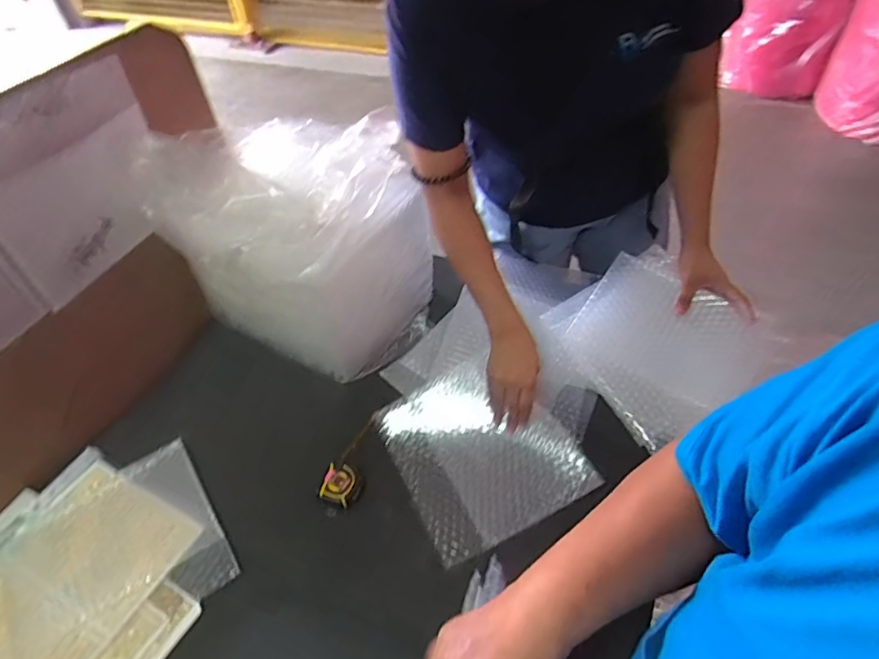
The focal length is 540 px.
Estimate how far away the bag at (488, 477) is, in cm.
75.7
